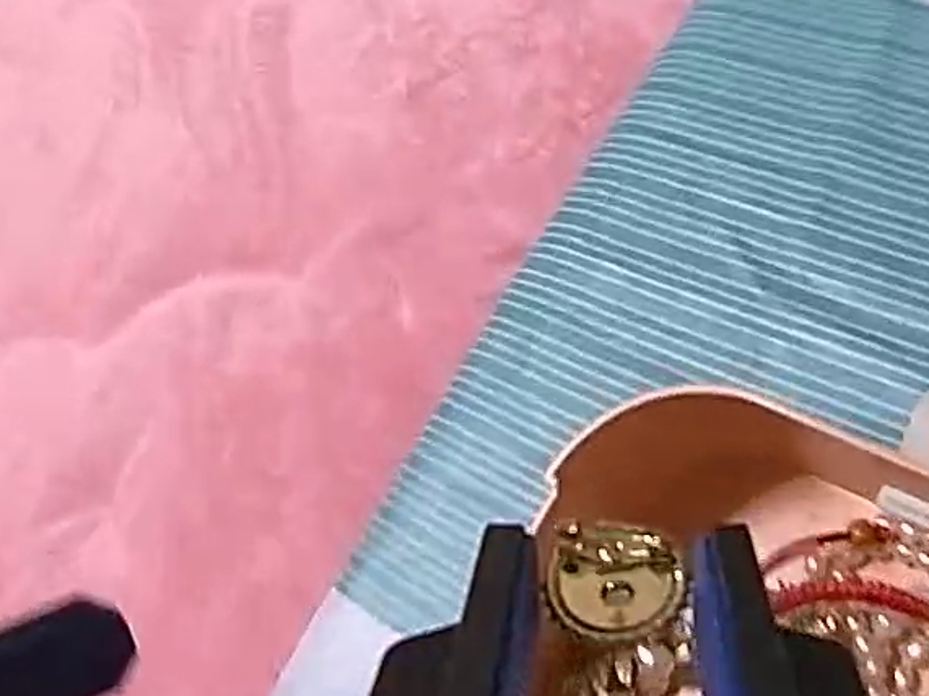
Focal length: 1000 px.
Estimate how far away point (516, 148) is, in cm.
48.1
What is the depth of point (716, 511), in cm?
23.0
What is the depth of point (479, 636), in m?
0.10
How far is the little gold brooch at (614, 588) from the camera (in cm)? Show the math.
Physical size ≈ 1.5 cm
Endpoints: (614, 524), (614, 641)
Size in pixels = 641 − 524 = 117 px
Depth = focal length × physical size ÷ size in pixels = 1000 × 1.5 ÷ 117 = 12.8 cm
